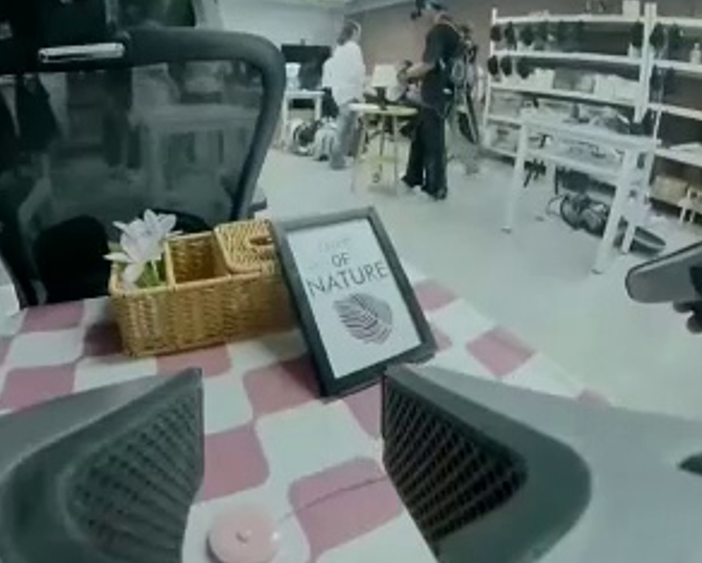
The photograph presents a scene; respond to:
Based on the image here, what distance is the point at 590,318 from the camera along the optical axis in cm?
167.3

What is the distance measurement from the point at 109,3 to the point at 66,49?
0.07 m

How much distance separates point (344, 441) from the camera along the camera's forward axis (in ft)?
1.10

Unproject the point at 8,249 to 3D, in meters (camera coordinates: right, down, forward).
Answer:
(-0.489, -0.020, 0.385)

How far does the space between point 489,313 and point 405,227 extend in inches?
37.63

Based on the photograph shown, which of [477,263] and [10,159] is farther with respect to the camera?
[477,263]

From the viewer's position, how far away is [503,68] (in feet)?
12.86

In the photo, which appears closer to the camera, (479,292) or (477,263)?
(479,292)

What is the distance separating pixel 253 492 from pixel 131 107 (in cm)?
43.1

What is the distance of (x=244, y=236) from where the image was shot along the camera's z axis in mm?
455

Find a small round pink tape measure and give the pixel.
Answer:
(241, 542)

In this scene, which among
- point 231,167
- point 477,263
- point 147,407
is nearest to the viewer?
point 147,407

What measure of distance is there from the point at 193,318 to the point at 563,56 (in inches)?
180.76

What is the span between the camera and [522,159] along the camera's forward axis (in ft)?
7.42

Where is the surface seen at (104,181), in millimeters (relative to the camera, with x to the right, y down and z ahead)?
(-330, -123, 402)

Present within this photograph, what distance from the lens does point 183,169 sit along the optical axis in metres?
0.45

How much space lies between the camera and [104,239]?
0.46m

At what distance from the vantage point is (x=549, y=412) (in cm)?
8.1
